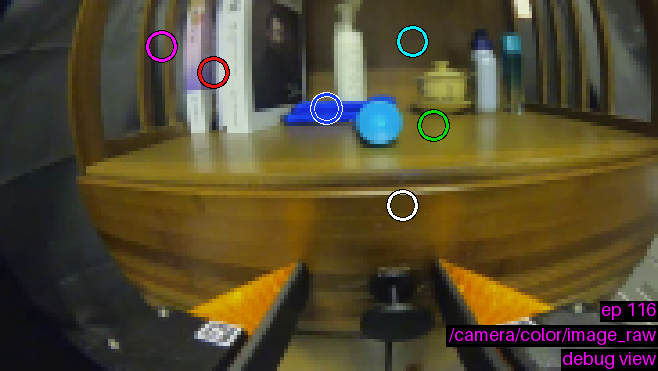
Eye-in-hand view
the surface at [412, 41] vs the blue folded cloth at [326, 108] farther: the surface at [412, 41]
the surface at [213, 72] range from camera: 328 mm
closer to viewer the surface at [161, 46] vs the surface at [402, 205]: the surface at [402, 205]
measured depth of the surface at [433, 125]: 263 mm
